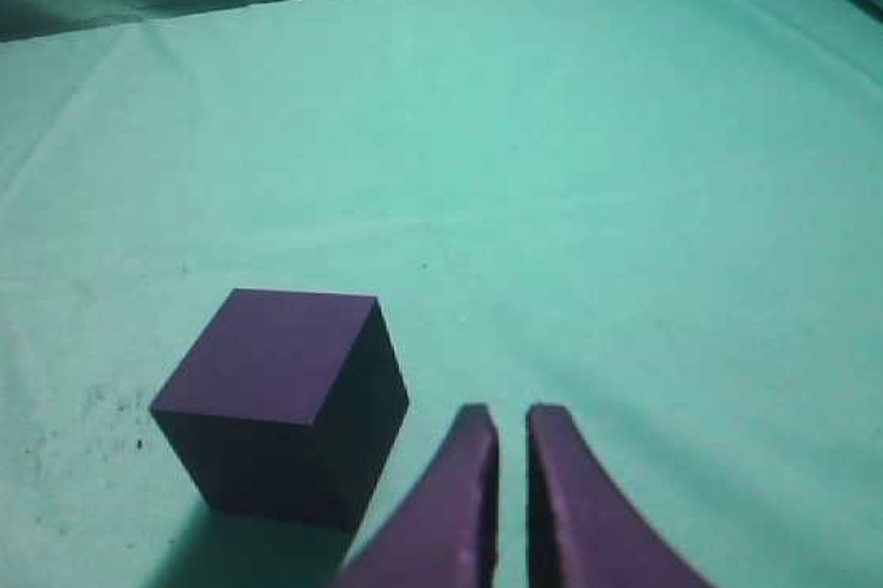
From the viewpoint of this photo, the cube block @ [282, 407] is 22.7 centimeters away.
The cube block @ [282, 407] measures 8.2 centimeters across.
